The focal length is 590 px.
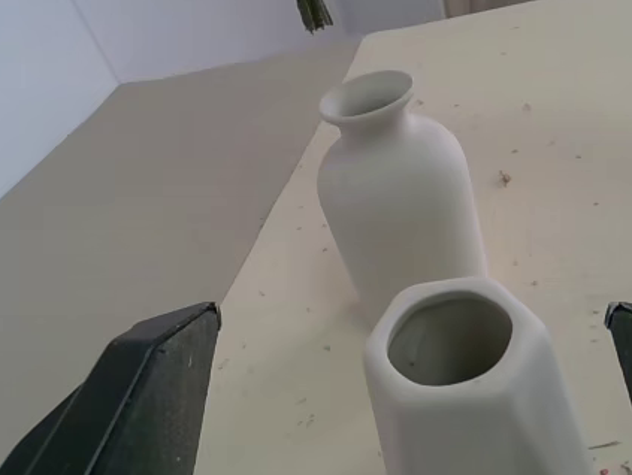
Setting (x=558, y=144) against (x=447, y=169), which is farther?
(x=558, y=144)

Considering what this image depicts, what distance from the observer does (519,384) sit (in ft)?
0.408

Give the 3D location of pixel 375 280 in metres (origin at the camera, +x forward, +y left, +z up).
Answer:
(0.299, -0.031, -0.022)

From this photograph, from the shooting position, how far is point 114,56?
93.5cm

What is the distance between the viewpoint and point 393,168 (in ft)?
0.883

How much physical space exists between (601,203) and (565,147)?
0.251ft

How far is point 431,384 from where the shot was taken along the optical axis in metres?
0.147

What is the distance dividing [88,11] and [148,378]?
0.945 m

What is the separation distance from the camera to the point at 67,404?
7.1cm

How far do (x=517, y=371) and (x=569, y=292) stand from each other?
221 millimetres

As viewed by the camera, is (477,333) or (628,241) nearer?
(477,333)

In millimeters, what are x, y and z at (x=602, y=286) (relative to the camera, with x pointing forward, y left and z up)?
(317, -160, -27)

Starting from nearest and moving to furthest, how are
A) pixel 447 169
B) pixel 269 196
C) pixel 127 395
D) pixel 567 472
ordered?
pixel 127 395 < pixel 567 472 < pixel 447 169 < pixel 269 196

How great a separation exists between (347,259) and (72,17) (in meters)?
0.741

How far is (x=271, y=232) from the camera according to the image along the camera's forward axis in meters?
0.473

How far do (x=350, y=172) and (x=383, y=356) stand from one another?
0.487 feet

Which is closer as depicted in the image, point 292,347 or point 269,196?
point 292,347

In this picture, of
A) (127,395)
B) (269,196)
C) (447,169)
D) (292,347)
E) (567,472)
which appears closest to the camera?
(127,395)

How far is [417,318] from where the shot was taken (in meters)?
0.150

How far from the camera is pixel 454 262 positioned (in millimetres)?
300

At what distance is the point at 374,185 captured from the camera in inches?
10.66

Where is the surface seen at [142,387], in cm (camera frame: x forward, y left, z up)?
(7.2, 2.1, -1.8)

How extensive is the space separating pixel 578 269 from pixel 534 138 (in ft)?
0.512
